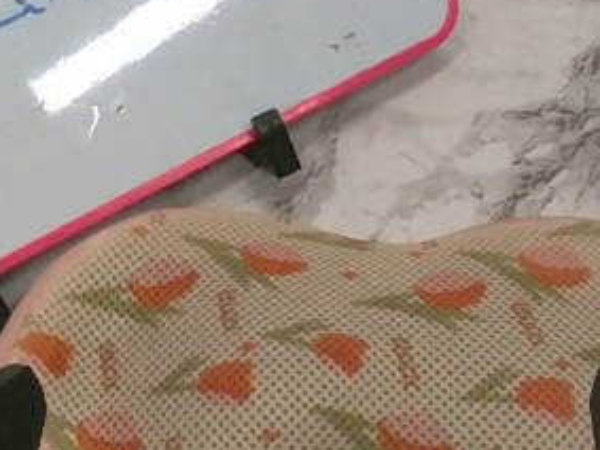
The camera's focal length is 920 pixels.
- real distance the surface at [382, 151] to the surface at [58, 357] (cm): 19.6
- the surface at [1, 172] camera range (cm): 39.7
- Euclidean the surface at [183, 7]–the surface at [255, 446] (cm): 20.6
